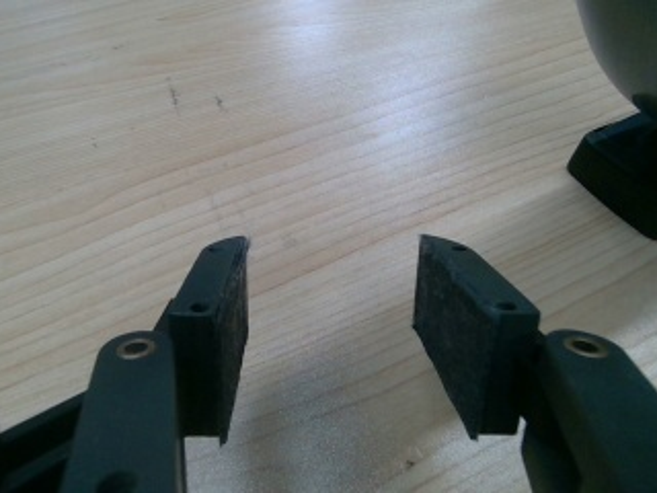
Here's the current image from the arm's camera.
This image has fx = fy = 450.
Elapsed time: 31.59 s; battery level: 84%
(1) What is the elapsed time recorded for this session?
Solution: The recorded elapsed time is 31.59 s.
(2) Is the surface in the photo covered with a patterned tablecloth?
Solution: No, the surface is bare, light-coloured wood.
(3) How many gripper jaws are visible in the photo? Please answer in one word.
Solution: Two
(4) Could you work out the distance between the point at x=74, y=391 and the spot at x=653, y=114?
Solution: 19.1 centimetres.
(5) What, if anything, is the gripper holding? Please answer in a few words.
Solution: Nothing at all
